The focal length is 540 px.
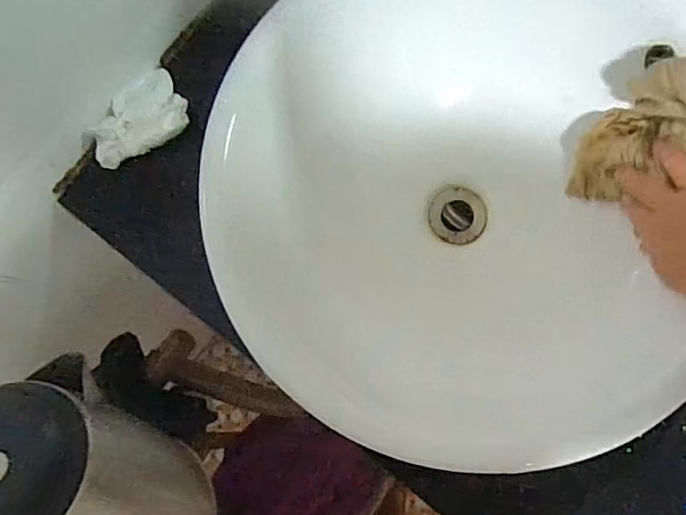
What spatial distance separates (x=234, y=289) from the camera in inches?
17.90

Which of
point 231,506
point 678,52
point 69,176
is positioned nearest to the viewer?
point 678,52

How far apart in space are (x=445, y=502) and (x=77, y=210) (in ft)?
1.472

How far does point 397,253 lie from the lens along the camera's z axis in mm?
572

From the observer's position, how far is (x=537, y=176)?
1.858 feet

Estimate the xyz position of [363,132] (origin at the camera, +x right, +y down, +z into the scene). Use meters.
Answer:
(0.021, -0.127, 0.554)

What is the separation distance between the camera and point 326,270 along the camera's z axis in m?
0.534

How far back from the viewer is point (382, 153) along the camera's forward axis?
0.565 m

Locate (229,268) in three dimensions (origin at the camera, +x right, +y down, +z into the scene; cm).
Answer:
(-9.6, 1.0, 46.0)

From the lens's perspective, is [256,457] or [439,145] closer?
[439,145]

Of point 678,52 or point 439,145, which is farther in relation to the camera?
point 439,145

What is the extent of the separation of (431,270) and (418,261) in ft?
0.054

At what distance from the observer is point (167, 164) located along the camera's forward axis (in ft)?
1.729

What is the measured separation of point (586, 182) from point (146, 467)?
1.528 ft

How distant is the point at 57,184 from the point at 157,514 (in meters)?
0.317

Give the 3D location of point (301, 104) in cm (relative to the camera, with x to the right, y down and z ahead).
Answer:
(-3.9, -14.4, 51.5)

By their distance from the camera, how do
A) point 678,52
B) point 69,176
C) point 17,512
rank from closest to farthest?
point 17,512 → point 678,52 → point 69,176

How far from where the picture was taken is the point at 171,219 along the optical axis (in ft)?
1.738

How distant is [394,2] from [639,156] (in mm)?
266

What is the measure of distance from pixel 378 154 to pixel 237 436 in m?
0.543

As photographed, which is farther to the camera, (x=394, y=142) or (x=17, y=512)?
(x=394, y=142)

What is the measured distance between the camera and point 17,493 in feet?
1.059

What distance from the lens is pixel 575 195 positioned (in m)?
0.537
